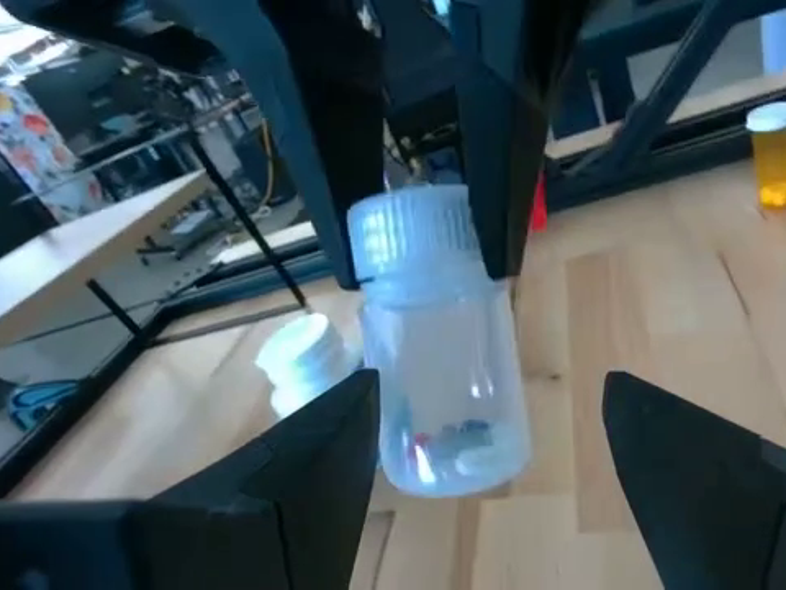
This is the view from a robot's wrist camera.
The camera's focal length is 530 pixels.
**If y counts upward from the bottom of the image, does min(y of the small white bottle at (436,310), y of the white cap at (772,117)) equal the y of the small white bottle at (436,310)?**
yes

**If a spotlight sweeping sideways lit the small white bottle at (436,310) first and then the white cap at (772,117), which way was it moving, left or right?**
right

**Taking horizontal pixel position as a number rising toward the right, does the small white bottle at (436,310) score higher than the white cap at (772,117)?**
no

